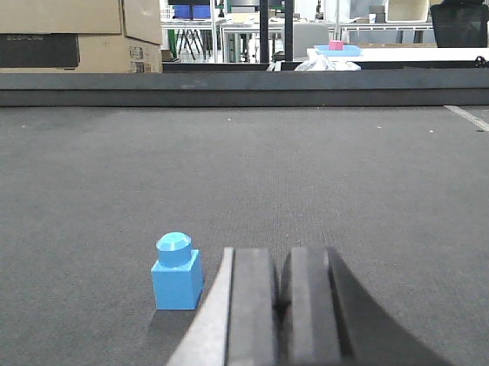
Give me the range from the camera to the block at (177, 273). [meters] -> Roughly 0.351 meters from the viewpoint.
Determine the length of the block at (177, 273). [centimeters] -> close to 6.3 centimeters
